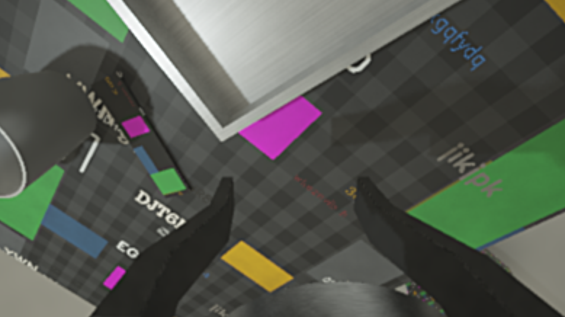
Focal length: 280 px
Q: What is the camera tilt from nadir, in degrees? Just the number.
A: 33
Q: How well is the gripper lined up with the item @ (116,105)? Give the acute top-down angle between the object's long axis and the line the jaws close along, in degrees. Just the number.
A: 67
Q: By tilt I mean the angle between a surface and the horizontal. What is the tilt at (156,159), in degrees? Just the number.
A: 0
